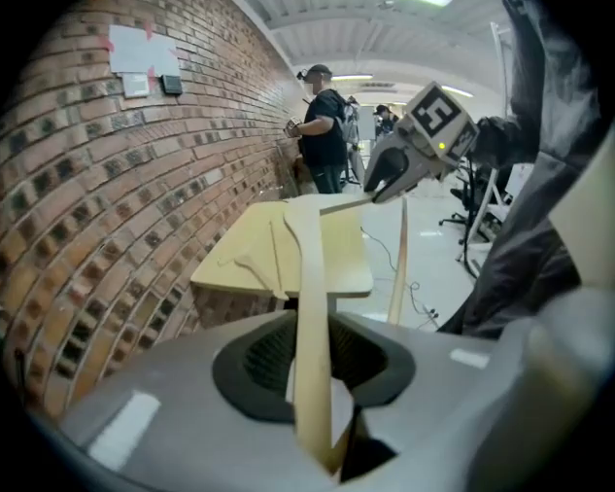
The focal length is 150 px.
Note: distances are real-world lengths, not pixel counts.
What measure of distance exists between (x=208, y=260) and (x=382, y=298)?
3.816 feet

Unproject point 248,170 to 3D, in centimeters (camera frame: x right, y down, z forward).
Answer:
(-37.1, -47.0, 82.1)

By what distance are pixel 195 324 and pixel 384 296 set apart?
1202 mm

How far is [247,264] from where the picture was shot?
1.476 ft

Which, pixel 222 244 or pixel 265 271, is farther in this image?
pixel 222 244

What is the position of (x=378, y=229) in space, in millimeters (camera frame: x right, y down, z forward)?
(852, -191, 1660)

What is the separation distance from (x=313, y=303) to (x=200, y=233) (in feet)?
1.939

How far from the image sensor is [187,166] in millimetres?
415

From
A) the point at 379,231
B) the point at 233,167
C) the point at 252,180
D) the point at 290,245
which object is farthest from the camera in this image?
the point at 379,231

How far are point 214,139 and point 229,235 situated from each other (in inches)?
18.33

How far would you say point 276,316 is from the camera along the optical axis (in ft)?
0.320

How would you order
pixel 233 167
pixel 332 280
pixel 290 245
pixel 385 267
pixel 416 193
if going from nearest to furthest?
1. pixel 332 280
2. pixel 290 245
3. pixel 233 167
4. pixel 385 267
5. pixel 416 193

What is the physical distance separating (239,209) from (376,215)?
1.767m

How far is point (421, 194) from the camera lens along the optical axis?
2159 millimetres

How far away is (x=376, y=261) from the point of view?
4.353ft

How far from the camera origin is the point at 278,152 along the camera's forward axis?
4.187 feet

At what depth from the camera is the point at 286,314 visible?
0.101 m

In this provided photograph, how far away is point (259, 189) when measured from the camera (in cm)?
96.9

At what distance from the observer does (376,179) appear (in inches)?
9.10

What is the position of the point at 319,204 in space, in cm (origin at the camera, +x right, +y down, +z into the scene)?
(1.6, -5.5, 19.1)

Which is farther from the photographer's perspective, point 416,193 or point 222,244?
point 416,193

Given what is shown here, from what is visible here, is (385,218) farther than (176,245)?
Yes

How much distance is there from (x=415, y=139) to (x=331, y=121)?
3.448 feet
